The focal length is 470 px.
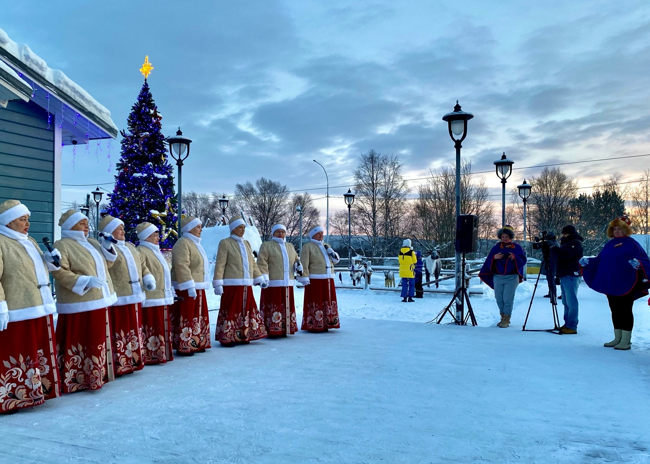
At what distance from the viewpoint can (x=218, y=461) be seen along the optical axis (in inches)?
108

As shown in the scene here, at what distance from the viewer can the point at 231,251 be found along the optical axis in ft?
21.4

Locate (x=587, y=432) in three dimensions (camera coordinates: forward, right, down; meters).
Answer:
(3.10, 1.79, 1.36)

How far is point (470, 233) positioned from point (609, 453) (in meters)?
5.36

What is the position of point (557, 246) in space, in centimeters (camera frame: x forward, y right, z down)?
(757, 383, 24)

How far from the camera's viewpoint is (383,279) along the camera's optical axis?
22.1m

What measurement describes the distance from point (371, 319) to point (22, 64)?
662 cm

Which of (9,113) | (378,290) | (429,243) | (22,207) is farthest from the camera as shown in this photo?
(429,243)

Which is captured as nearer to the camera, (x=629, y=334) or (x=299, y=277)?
(x=629, y=334)

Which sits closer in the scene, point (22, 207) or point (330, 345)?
point (22, 207)

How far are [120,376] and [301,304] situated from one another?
24.1 feet

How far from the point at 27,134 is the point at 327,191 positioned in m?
28.4

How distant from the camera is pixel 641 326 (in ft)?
24.9

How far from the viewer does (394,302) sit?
12727mm

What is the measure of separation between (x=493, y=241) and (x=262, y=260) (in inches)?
1185

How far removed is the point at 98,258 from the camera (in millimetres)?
4429

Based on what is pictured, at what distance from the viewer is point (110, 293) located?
4511 millimetres

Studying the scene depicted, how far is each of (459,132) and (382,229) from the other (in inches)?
1097

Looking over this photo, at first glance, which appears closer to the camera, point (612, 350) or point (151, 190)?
point (612, 350)

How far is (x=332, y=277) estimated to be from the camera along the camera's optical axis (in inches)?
304

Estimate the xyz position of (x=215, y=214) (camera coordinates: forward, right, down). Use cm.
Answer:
(6007, -1387, -226)

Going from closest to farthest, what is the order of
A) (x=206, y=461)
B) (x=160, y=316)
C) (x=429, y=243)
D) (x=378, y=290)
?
(x=206, y=461) → (x=160, y=316) → (x=378, y=290) → (x=429, y=243)

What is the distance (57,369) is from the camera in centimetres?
400
